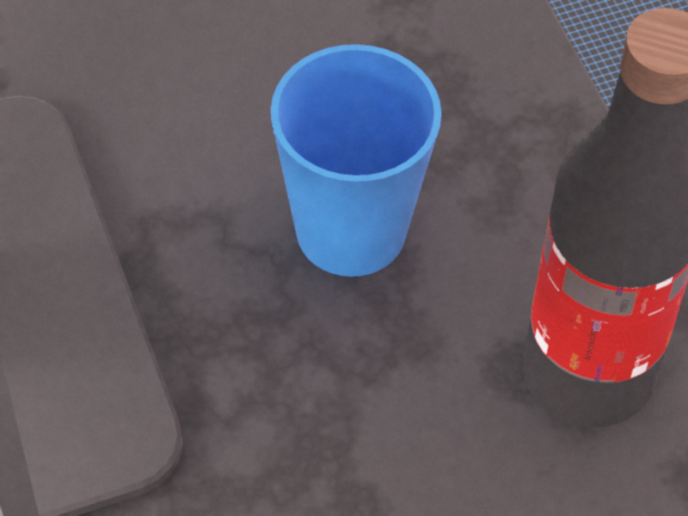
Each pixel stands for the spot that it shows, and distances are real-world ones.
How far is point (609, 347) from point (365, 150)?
165 millimetres

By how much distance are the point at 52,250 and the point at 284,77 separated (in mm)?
138

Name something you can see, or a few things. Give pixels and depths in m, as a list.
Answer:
- cup (354, 135): 0.934 m

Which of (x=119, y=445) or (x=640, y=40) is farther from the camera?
(x=119, y=445)

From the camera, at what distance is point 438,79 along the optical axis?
39.36 inches

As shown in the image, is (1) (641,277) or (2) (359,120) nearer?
(1) (641,277)

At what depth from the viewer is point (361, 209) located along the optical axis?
0.88m

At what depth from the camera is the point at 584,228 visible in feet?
2.57

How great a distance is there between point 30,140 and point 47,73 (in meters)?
0.05

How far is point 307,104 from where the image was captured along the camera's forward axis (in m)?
0.91

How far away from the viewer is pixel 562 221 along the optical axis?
795 mm

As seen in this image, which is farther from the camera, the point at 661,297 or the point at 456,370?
the point at 456,370

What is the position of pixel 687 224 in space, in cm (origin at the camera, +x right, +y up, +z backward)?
(13.1, 1.3, -78.1)

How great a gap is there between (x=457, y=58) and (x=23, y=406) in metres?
0.28

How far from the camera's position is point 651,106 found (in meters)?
0.73

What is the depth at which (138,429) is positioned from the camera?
0.88 m

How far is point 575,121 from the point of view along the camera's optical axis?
98.8 centimetres

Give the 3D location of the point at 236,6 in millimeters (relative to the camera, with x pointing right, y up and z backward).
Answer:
(-53, 126, -1022)
